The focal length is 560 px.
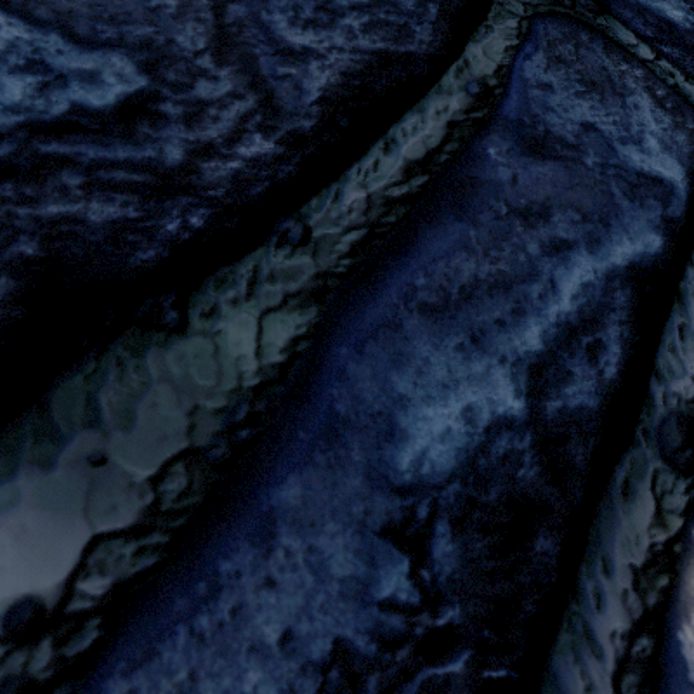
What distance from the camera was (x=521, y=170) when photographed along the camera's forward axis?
0.75 metres

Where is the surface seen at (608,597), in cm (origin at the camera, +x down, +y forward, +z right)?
(23, 49, 23)

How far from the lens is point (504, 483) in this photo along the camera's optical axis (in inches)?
20.4

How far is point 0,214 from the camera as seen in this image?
0.49m

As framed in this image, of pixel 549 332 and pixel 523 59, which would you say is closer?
pixel 549 332

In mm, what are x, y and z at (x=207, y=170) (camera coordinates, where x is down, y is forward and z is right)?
(-179, 588, -146)

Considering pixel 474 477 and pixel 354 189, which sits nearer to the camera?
pixel 474 477

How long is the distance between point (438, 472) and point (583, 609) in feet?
0.56

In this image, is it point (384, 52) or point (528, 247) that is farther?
point (384, 52)

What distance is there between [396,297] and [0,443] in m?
0.38

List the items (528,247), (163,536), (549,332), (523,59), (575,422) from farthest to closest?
1. (523,59)
2. (528,247)
3. (549,332)
4. (575,422)
5. (163,536)

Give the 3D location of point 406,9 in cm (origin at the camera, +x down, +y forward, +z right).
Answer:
(-47, 85, 8)

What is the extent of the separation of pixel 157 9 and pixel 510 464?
2.14ft

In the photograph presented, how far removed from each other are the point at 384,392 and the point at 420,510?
0.11 m

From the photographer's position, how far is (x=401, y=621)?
42cm

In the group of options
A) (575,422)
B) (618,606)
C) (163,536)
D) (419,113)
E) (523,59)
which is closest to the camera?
(163,536)

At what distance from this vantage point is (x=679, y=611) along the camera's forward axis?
0.51 metres

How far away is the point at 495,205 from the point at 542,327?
0.55 feet

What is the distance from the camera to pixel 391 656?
41 centimetres

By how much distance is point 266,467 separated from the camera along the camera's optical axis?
45 centimetres

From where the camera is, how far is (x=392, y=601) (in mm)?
430

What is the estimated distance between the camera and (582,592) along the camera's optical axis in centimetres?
49

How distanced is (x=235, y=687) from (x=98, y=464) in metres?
0.19
